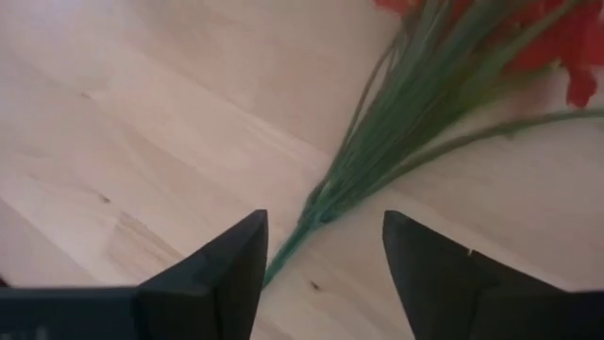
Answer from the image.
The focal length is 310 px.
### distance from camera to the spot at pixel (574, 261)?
0.135 metres.

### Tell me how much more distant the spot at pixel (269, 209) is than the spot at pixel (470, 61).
0.038 metres.

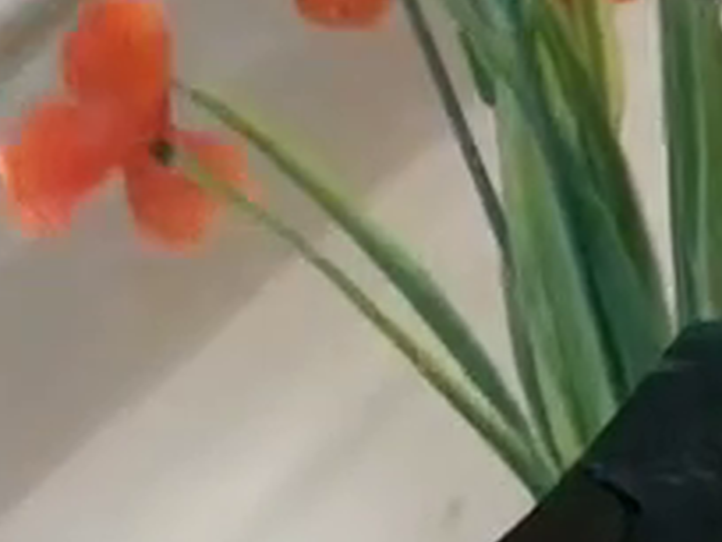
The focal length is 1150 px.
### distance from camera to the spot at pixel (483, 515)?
0.293 metres.

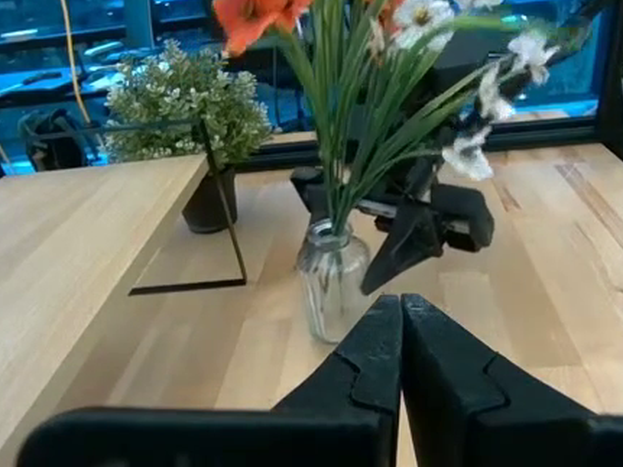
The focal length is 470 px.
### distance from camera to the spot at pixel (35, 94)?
2.141 metres.

